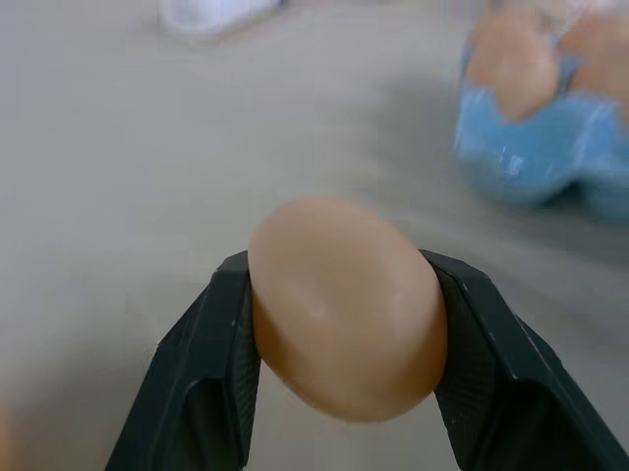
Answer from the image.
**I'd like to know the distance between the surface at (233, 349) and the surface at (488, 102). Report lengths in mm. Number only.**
160

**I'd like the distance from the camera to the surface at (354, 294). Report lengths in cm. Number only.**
6.9

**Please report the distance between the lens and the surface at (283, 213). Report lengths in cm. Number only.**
8.5

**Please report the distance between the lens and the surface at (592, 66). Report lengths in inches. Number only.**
6.3

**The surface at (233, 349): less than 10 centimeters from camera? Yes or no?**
Yes.

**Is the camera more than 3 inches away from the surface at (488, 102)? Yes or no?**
Yes.

